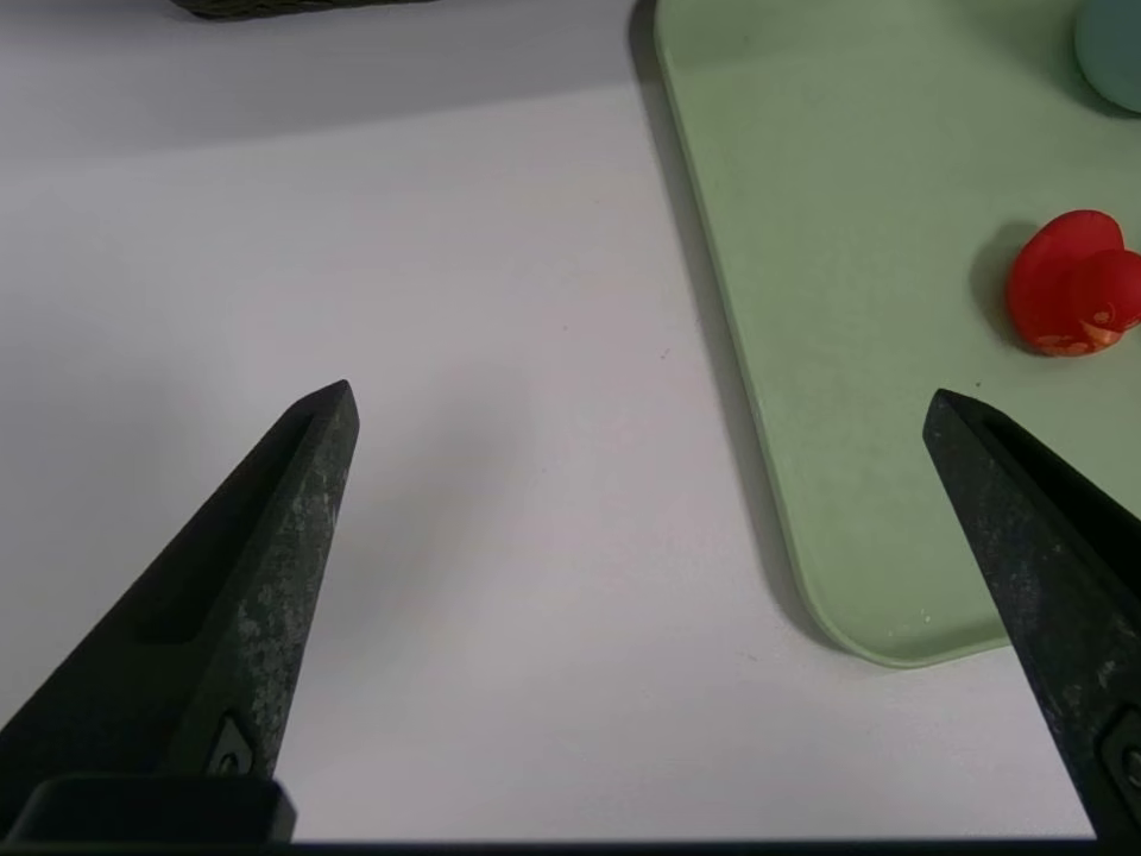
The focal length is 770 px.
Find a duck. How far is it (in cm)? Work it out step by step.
Position in the image: (1084, 283)
Endpoints: (1033, 237), (1119, 340)
Size in the image = √((1119 - 1033)² + (340 - 237)²) = 134 px
Physical size ≈ 4.6 cm
Distance from the camera = focal length × physical size / size in the image = 770 × 4.6 / 134 = 26.4 cm
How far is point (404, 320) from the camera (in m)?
0.262
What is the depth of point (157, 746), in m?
0.064
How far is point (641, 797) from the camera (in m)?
0.236
